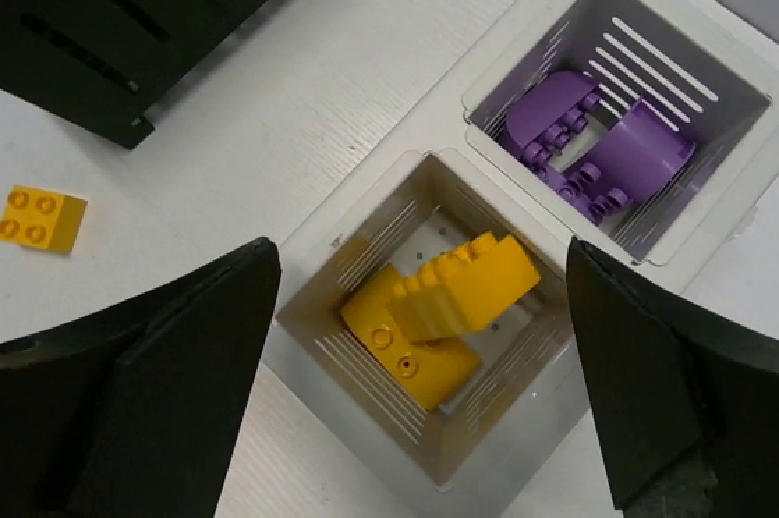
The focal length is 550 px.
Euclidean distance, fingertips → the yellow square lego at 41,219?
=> Around 262 mm
